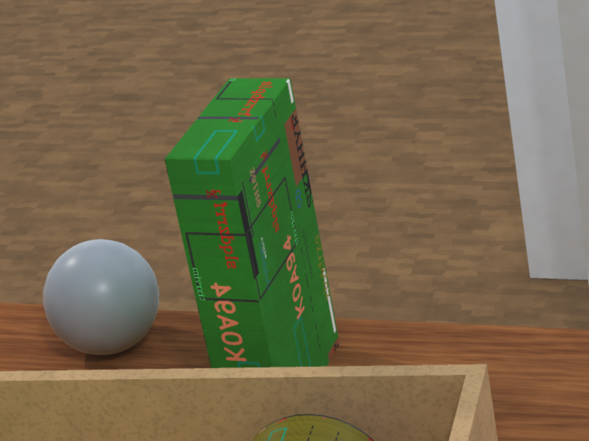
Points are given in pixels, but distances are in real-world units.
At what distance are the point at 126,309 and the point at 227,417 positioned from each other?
0.508ft

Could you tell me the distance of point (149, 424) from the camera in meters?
1.014

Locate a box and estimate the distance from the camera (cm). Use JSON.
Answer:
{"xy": [252, 230], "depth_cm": 101.7}

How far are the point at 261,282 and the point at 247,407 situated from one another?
0.070 meters

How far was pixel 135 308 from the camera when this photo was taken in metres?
1.137

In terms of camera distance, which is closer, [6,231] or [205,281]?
[205,281]

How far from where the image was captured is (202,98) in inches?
138.25

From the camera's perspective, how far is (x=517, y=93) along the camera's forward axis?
8.726 feet

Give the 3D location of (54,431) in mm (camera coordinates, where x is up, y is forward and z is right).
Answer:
(-108, 1030, -123)

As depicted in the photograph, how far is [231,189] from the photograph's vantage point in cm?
99.6

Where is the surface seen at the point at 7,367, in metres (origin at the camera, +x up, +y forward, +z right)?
(-0.086, 1.177, -0.167)

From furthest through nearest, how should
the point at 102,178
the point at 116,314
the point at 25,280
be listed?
the point at 102,178
the point at 25,280
the point at 116,314

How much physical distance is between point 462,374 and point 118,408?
7.04 inches

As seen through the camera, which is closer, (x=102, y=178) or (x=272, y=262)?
(x=272, y=262)

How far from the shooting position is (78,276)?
1.133 meters

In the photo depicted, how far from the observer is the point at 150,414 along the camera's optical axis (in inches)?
39.77

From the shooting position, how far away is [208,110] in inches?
40.91

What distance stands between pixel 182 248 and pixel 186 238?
2032 millimetres
